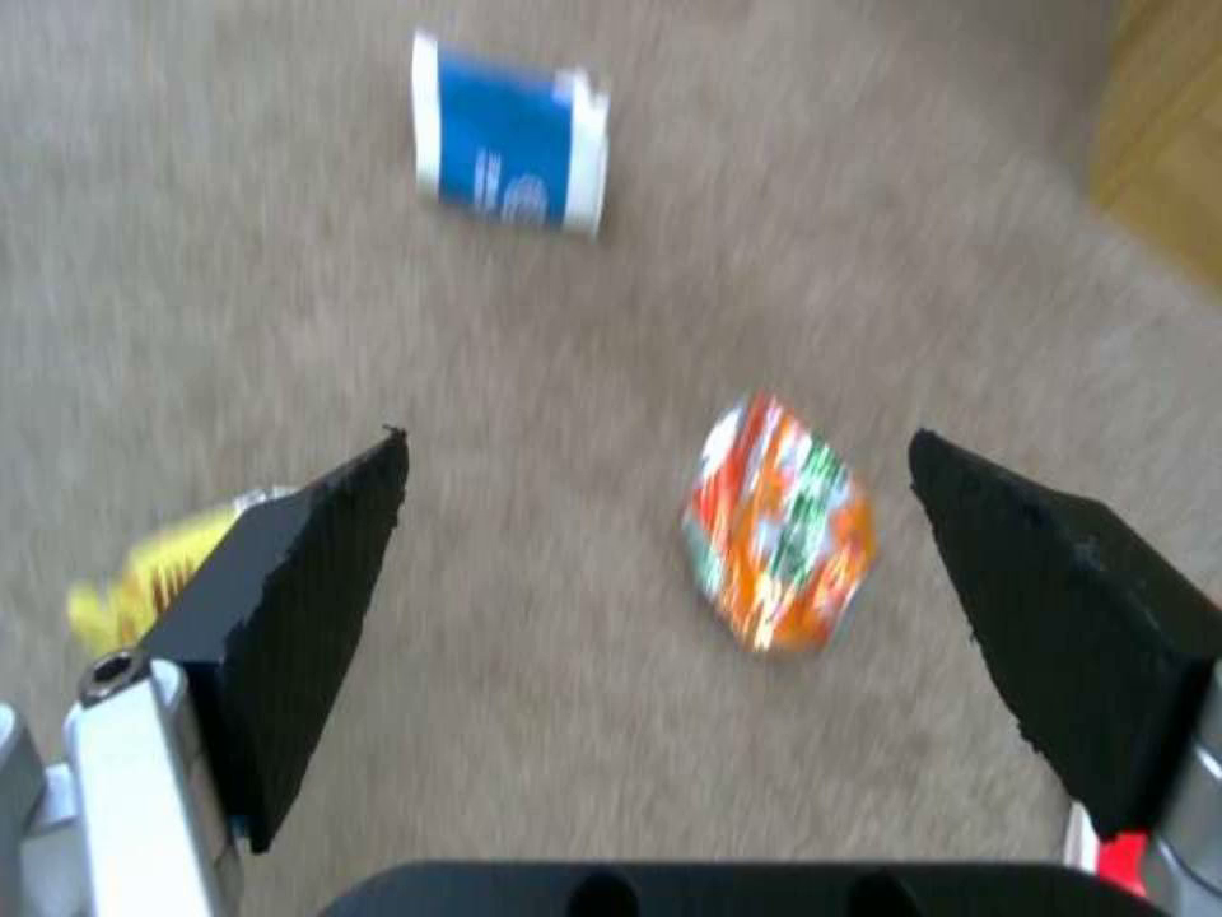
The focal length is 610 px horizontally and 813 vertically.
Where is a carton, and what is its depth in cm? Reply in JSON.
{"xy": [505, 134], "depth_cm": 33.6}
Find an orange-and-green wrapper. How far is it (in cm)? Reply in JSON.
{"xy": [779, 521], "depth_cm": 28.0}
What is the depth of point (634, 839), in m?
0.26
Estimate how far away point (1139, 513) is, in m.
0.36
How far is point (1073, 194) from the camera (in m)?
0.45
